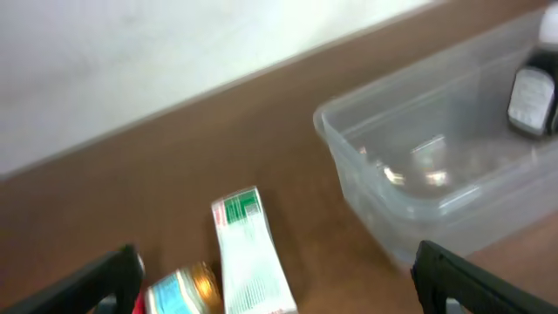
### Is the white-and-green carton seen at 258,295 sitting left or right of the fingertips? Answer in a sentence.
The side of the gripper that the white-and-green carton seen at 258,295 is on is the left.

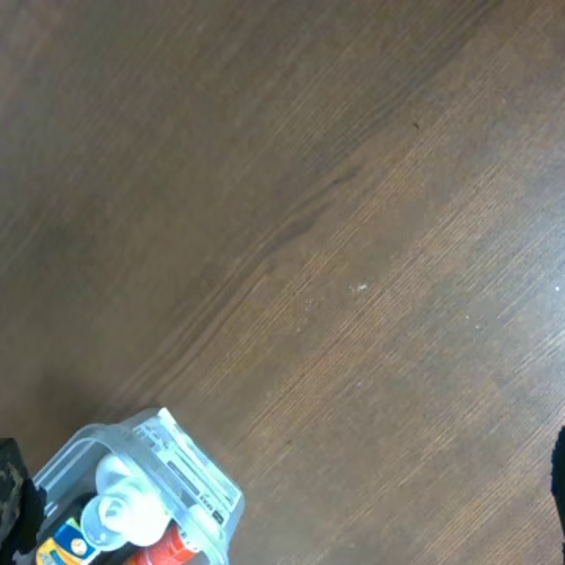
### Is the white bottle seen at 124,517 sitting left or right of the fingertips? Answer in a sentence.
The side of the gripper that the white bottle seen at 124,517 is on is the left.

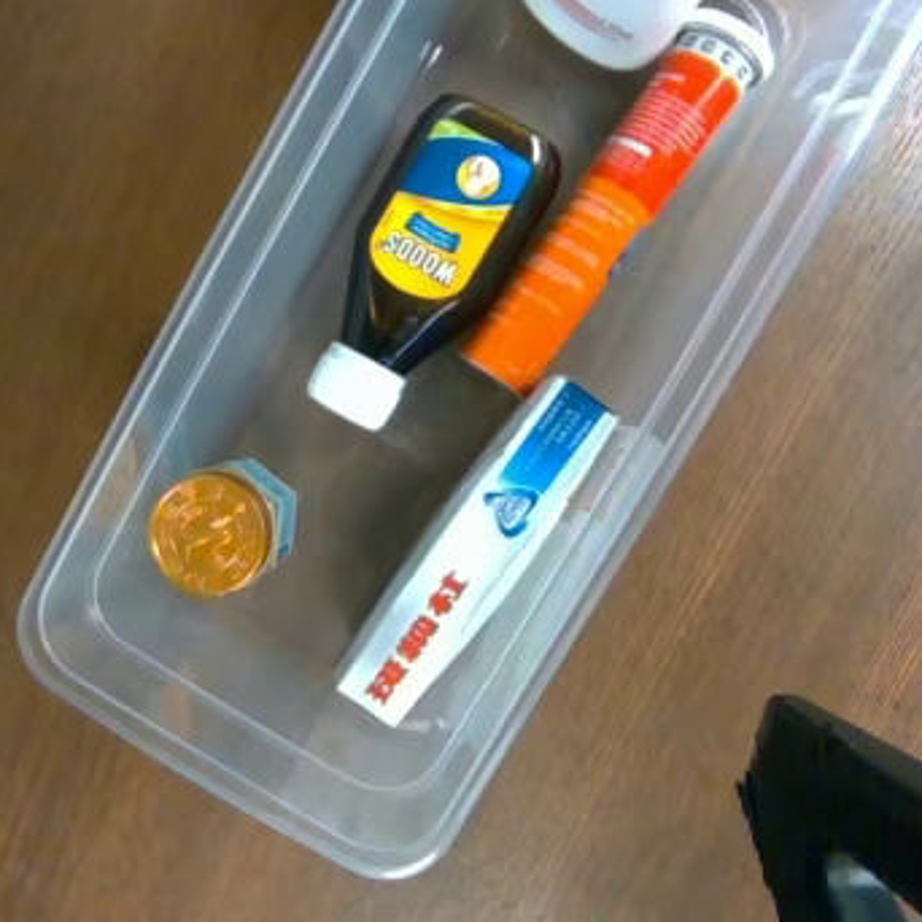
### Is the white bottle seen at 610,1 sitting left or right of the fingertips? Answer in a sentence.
The side of the gripper that the white bottle seen at 610,1 is on is the right.

